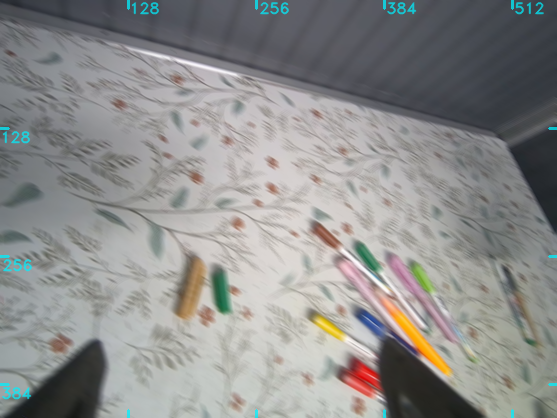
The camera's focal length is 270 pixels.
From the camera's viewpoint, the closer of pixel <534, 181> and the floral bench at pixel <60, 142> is the floral bench at pixel <60, 142>.
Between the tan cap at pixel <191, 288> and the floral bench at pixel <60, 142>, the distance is 20.4 cm.
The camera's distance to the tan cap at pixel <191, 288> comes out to 27.3 cm.
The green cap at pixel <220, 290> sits 28.9 cm from the camera.
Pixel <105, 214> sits 26.3 cm from the camera.
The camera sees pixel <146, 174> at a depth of 30.0 cm.
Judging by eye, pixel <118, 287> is 24.9 cm from the camera.
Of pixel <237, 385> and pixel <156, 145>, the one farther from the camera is pixel <156, 145>.
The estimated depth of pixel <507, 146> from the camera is 85.7 cm.
